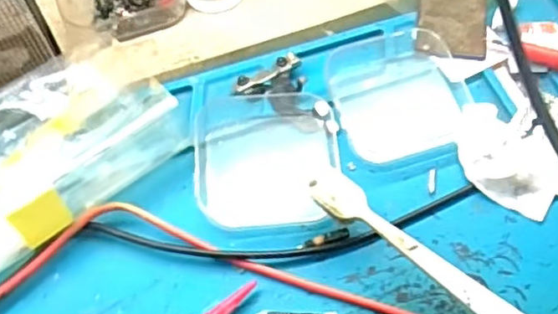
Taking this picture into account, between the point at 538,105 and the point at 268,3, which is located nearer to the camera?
the point at 538,105

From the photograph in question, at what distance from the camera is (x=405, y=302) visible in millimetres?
253

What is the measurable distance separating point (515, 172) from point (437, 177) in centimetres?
3.6

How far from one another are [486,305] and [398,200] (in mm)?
68

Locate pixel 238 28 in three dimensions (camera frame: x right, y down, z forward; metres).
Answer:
(-0.020, -0.068, 0.353)

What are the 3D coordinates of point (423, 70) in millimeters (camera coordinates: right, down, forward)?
(75, -44, 315)

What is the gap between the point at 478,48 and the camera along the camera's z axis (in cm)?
31.8

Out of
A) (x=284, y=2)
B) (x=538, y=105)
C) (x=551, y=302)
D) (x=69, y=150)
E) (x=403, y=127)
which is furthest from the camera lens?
(x=284, y=2)

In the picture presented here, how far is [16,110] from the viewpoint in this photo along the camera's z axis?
282 mm

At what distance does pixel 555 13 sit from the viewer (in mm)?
332

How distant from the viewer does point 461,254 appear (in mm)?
262

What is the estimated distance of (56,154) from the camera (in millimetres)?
270

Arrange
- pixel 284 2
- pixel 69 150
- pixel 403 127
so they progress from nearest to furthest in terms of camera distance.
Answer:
1. pixel 69 150
2. pixel 403 127
3. pixel 284 2

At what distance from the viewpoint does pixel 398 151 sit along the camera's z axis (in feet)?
0.960

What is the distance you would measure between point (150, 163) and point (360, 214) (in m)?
0.105

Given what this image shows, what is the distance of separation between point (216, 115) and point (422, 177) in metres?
0.103

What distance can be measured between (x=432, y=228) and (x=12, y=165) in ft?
0.571

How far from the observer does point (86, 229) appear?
0.925 ft

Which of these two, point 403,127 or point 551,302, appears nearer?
point 551,302

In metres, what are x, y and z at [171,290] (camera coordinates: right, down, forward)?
(-0.044, 0.057, 0.268)

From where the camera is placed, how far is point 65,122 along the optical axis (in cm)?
27.8

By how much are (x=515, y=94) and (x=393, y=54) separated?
0.217ft
